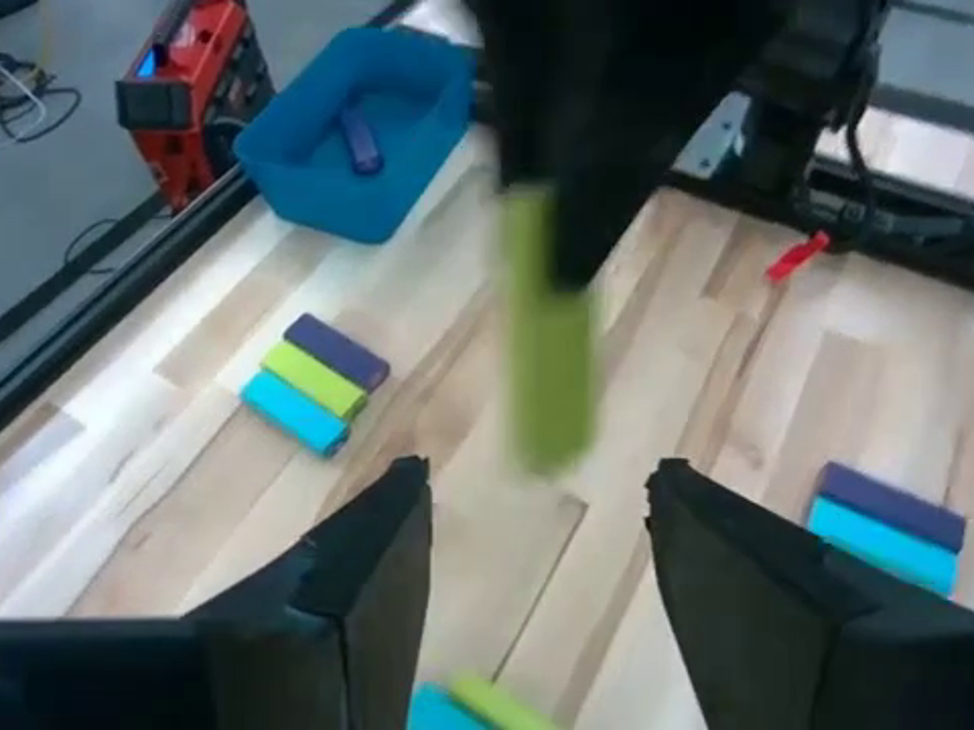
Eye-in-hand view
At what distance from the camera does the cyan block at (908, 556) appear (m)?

Around 0.356 m.

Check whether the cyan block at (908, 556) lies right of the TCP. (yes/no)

Yes.

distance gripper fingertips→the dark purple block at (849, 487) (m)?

Around 0.338 m.

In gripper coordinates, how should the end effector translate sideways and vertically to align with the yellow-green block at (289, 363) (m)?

Left 0.141 m / down 0.090 m.

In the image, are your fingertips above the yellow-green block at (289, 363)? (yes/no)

No.

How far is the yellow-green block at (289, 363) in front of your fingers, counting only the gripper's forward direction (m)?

Around 0.318 m.

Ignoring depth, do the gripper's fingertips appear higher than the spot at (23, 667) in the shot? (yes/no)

Yes.

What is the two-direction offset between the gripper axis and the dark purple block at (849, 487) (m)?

Right 0.201 m / down 0.136 m.

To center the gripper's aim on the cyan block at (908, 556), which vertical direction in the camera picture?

Down.

